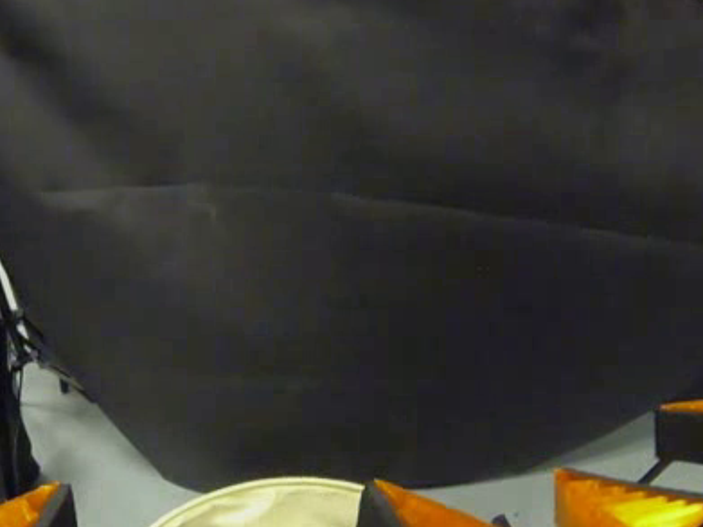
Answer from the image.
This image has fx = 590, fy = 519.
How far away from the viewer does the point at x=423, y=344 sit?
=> It's about 76.8 cm away.
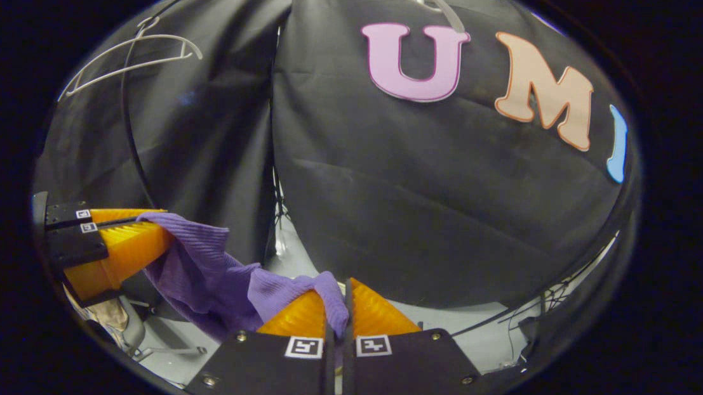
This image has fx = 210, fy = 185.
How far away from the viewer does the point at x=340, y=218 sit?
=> It's about 69.0 cm away.
